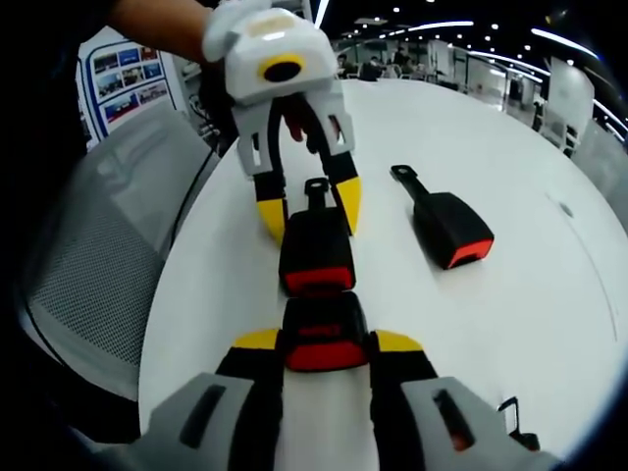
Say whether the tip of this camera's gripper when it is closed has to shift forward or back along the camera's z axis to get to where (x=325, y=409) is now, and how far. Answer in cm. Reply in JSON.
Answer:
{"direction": "back", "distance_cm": 3.0}

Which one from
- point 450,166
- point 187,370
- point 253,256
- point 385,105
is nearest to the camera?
point 187,370

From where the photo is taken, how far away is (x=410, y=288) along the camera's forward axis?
0.141 m

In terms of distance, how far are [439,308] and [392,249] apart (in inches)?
2.46

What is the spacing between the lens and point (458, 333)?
4.38 inches

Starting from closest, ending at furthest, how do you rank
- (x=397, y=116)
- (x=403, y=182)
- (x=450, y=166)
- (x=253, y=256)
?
(x=253, y=256)
(x=403, y=182)
(x=450, y=166)
(x=397, y=116)

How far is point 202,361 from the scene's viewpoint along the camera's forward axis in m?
0.121

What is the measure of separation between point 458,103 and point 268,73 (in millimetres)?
903

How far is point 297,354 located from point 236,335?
2.37 inches

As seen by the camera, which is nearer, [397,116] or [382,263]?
[382,263]

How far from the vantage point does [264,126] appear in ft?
0.453

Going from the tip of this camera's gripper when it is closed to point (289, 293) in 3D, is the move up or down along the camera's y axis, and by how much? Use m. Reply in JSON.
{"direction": "up", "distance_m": 0.026}

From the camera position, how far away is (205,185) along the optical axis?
0.973ft

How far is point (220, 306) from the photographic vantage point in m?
0.152

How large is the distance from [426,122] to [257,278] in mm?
474

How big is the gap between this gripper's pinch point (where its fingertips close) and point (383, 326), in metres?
0.038

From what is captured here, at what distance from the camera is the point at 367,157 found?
0.898 ft

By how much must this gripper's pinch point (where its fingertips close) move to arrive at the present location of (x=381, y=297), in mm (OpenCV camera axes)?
(39, -22, 15)

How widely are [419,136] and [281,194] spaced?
306 millimetres

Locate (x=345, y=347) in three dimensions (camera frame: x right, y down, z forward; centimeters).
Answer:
(1.3, 5.6, 9.9)

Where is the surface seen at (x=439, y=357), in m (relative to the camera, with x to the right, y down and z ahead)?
(0.077, 0.076, 0.104)

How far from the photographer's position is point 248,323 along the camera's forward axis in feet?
0.460

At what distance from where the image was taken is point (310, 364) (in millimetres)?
101

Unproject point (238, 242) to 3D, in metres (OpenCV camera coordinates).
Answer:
(-0.082, 0.001, 0.197)

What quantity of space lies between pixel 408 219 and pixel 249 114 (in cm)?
16.8

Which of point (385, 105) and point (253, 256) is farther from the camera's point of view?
point (385, 105)

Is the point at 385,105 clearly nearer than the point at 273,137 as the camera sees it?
No
